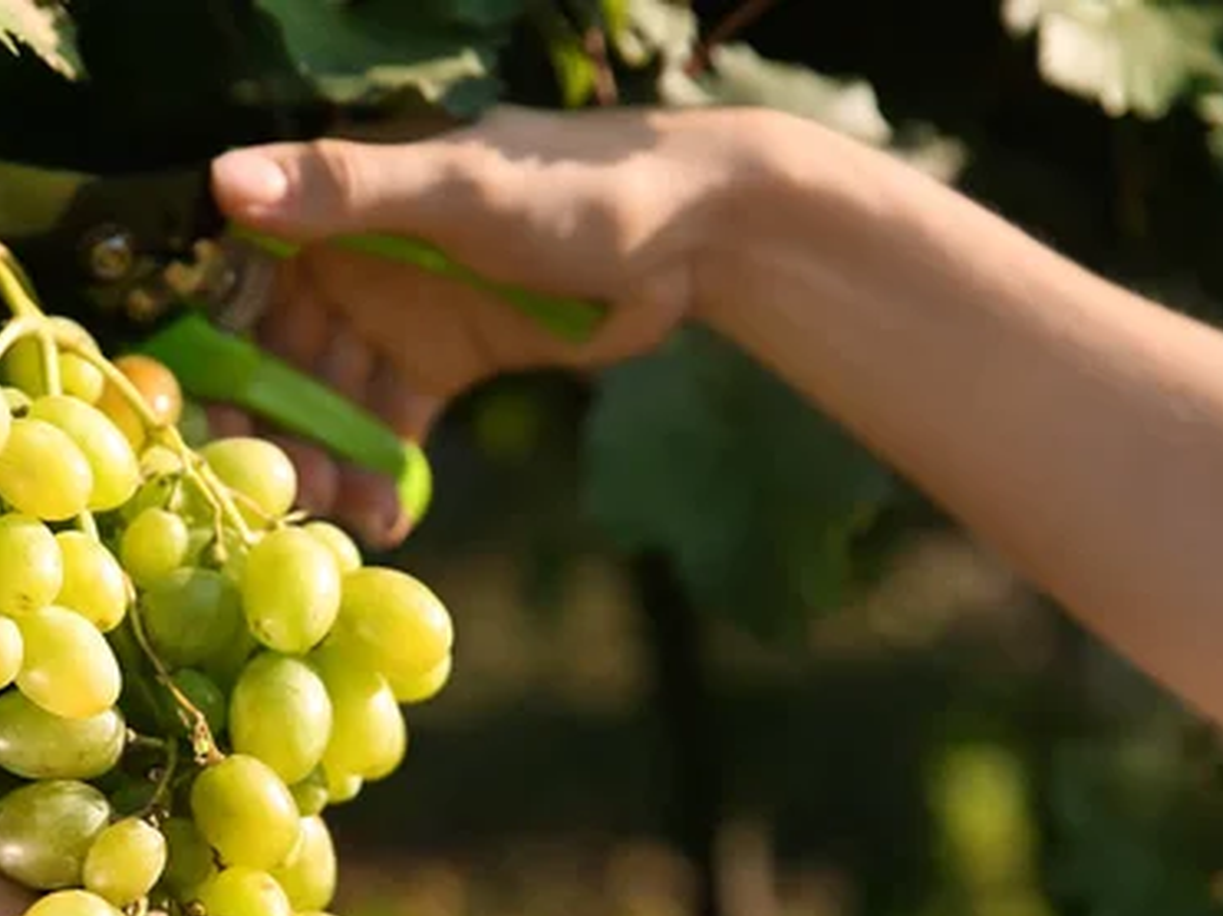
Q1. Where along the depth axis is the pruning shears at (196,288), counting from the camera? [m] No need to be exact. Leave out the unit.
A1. 0.79

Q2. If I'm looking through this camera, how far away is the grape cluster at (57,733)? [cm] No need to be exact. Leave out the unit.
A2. 65

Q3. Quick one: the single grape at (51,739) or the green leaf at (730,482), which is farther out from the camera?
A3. green leaf

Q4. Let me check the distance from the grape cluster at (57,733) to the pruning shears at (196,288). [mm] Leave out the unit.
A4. 177

